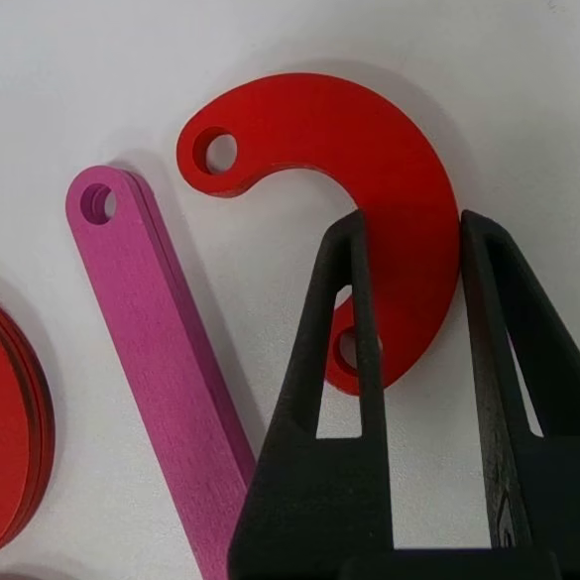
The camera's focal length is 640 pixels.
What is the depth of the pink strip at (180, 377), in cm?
13.4
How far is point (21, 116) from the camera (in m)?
0.143
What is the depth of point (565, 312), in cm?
11.4
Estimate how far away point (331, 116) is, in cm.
11.8
